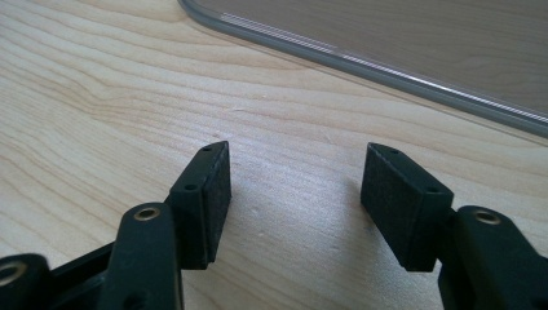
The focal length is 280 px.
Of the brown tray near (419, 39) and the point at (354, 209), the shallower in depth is the point at (354, 209).
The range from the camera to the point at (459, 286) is 5.5 cm.
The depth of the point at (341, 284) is 9.2 cm.
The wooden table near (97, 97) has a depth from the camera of 13.2 cm.
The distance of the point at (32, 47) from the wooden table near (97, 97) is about 5.8 cm.
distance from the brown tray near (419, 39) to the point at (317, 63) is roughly 5.9 cm
